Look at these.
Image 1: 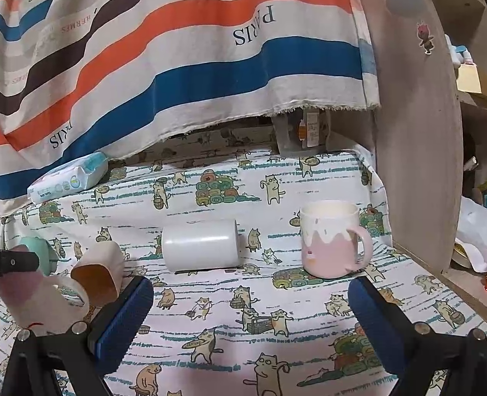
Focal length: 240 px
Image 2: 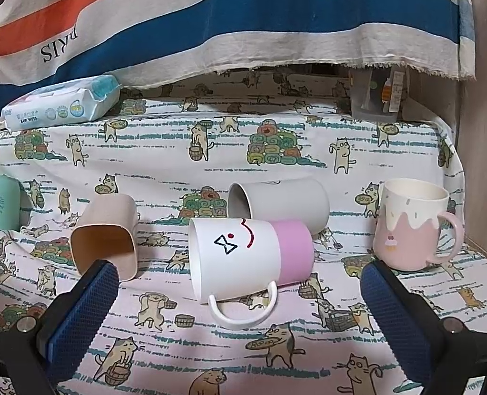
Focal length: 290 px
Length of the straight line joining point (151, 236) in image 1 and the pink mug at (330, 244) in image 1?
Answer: 324mm
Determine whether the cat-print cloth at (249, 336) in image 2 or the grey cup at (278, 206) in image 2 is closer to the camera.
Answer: The cat-print cloth
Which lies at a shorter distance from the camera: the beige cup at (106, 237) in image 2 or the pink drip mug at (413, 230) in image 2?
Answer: The pink drip mug
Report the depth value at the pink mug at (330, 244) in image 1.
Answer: 274mm
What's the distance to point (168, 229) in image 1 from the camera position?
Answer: 340mm
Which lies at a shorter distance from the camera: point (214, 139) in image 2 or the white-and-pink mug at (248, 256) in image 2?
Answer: The white-and-pink mug at (248, 256) in image 2
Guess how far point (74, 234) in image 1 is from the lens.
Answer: 416mm
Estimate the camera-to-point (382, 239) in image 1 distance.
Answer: 377mm
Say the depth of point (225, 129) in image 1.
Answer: 542mm
